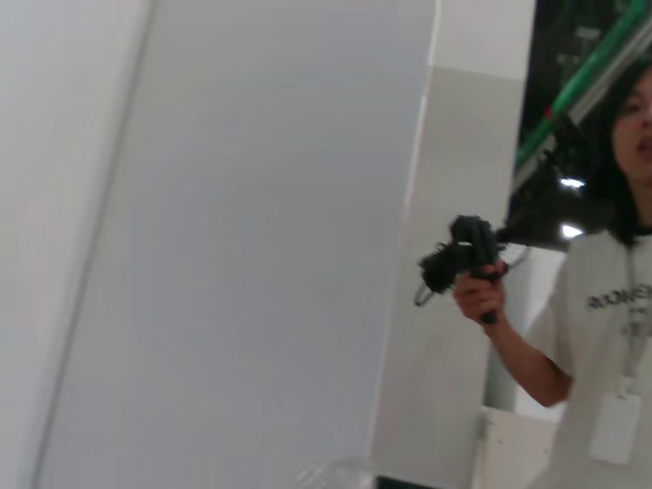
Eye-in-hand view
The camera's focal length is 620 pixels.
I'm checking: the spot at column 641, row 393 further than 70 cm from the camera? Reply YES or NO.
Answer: YES
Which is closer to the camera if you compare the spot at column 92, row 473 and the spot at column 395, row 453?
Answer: the spot at column 92, row 473
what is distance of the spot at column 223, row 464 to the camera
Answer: about 75.2 cm
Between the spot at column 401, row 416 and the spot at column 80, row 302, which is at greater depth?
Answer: the spot at column 401, row 416
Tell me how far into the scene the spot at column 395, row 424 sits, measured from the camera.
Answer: about 176.3 cm
